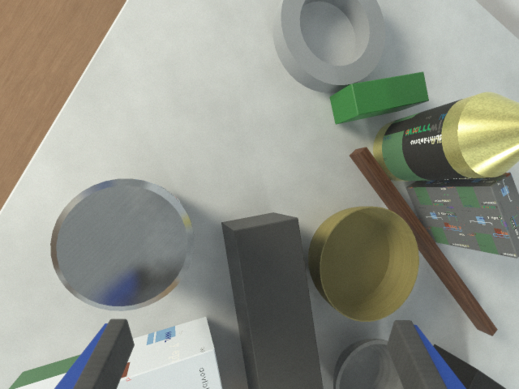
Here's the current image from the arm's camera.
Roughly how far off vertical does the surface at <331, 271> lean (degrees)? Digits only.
90
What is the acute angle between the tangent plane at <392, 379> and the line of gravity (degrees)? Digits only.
30
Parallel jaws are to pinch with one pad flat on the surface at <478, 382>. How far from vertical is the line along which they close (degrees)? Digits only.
0
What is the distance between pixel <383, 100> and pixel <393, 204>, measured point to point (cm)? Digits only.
11.0
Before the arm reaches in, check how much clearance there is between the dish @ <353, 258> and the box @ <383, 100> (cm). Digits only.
8.6
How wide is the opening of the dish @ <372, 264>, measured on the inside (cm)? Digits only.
10.8
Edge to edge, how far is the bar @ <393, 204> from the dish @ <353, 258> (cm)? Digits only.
1.6
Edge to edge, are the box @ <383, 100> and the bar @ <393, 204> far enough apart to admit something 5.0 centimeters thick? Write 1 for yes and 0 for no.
0
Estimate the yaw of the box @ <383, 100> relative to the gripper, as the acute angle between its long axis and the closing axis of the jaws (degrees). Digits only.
14
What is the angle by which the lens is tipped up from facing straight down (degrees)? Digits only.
16
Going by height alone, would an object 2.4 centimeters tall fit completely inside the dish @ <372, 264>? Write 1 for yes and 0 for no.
1
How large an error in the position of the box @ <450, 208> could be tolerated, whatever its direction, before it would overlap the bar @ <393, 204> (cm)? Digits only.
0.5
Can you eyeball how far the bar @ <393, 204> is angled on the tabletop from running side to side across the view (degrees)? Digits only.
49
